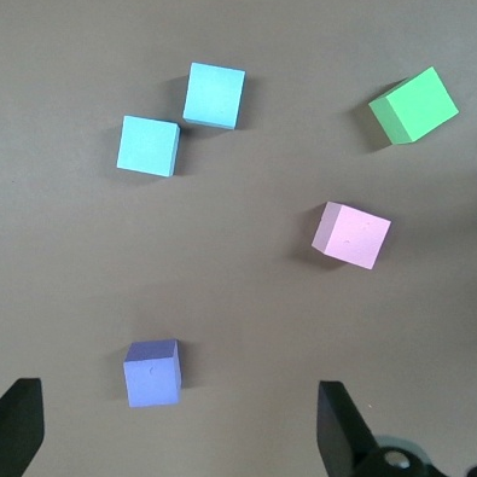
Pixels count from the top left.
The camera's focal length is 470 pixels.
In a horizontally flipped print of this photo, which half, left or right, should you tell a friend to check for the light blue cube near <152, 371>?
Right
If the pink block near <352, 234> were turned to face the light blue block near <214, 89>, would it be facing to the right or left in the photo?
Left
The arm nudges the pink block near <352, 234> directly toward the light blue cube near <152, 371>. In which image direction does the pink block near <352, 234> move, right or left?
Left
